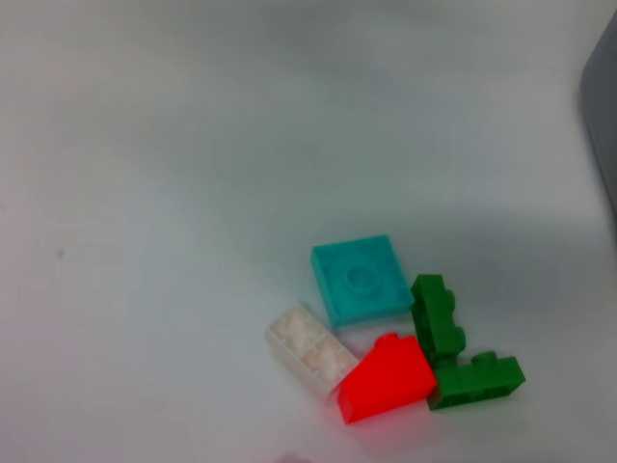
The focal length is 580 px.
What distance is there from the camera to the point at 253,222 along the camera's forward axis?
24.3 centimetres

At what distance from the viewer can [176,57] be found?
29.3cm

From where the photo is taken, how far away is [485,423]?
0.681 feet

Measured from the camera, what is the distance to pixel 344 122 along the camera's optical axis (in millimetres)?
283

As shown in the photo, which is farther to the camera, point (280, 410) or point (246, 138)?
point (246, 138)

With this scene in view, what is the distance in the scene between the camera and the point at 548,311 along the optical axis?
0.237 m

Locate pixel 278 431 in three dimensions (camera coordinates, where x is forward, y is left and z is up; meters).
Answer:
(0.197, 0.012, -0.066)

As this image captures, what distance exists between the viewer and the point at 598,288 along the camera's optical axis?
246mm

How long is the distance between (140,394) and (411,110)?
0.605 feet

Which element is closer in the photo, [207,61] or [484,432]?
[484,432]

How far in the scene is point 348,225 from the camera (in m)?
0.248

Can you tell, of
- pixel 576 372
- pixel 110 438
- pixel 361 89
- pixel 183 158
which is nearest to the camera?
pixel 110 438

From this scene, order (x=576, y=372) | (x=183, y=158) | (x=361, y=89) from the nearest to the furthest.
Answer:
(x=576, y=372) < (x=183, y=158) < (x=361, y=89)

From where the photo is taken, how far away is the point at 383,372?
0.647 feet

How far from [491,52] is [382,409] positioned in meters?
0.218

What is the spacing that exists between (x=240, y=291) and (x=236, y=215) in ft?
0.119

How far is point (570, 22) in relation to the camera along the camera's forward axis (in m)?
0.352

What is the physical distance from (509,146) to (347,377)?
154mm

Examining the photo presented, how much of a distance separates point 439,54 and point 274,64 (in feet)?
0.300

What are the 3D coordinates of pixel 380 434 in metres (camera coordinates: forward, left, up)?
(0.201, -0.022, -0.068)

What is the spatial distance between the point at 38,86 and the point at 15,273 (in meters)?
0.099

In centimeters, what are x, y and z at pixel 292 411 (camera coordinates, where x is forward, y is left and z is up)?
(20.1, 0.8, -6.1)

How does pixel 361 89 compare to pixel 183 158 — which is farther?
pixel 361 89
